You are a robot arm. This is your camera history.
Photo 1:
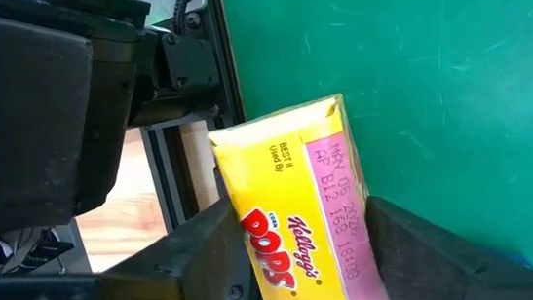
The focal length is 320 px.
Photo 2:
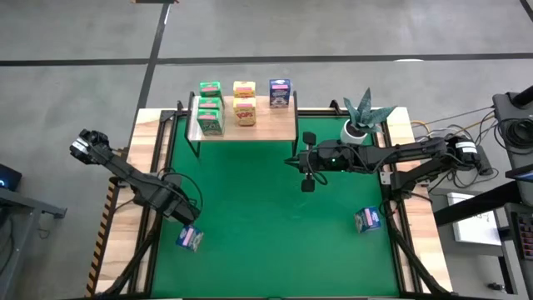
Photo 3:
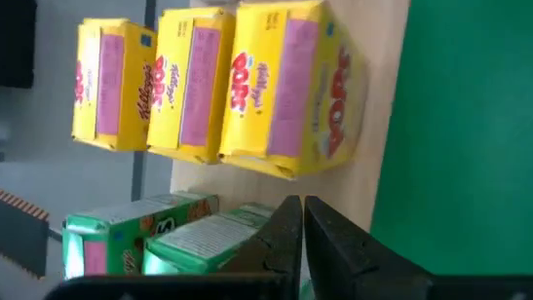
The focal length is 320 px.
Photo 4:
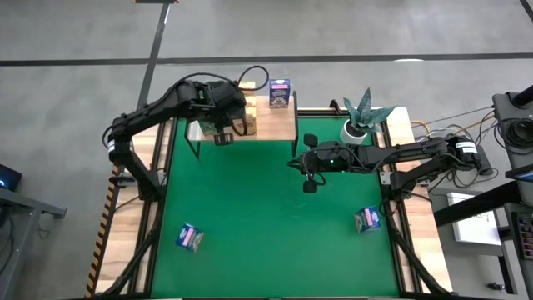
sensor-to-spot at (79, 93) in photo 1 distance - 9 centimetres
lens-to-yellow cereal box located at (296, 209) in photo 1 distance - 9 centimetres
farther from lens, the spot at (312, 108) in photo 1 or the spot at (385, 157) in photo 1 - The spot at (385, 157) in photo 1
